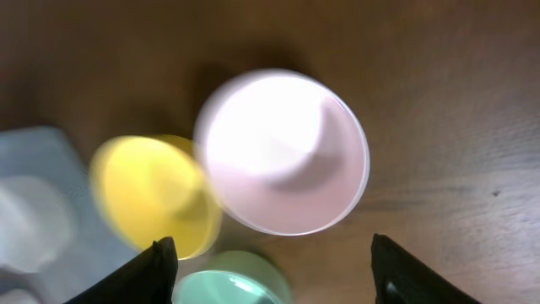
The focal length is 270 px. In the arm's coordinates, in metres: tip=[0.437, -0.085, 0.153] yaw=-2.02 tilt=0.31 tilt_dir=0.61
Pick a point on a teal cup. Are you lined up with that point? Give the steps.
Teal cup: at (228, 286)
Going straight down, the gripper lands at: (316, 143)
Error right in the picture ≈ -0.095 m
Error up in the picture ≈ -0.181 m
Picture right, in the arm's axes = (cos(yaw), sin(yaw)) = (cos(-2.02), sin(-2.02)) = (-0.434, -0.901)
Picture up, in the arm's axes = (-sin(yaw), cos(yaw)) = (0.901, -0.434)
Move = error right · picture right + error up · picture up = -0.095 · (-0.434, -0.901) + (-0.181) · (0.901, -0.434) = (-0.122, 0.164) m
New position = tip + move = (0.437, -0.085) + (-0.122, 0.164) = (0.315, 0.079) m
Distance to move = √((-0.122)² + 0.164²) = 0.204 m
Lined up (within 0.02 m)? 0.204 ≥ 0.02, so no
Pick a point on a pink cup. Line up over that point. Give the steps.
Pink cup: at (282, 153)
Going straight down, the gripper lands at: (316, 143)
Error right in the picture ≈ -0.031 m
Error up in the picture ≈ -0.012 m
Picture right, in the arm's axes = (cos(yaw), sin(yaw)) = (cos(-2.02), sin(-2.02)) = (-0.434, -0.901)
Picture up, in the arm's axes = (-sin(yaw), cos(yaw)) = (0.901, -0.434)
Move = error right · picture right + error up · picture up = -0.031 · (-0.434, -0.901) + (-0.012) · (0.901, -0.434) = (0.003, 0.033) m
New position = tip + move = (0.437, -0.085) + (0.003, 0.033) = (0.440, -0.052) m
Distance to move = √(0.003² + 0.033²) = 0.033 m
Already lined up (within 0.02 m)? 0.033 ≥ 0.02, so no
